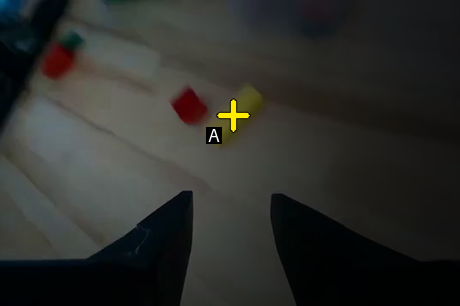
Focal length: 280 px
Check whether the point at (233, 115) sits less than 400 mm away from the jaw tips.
yes
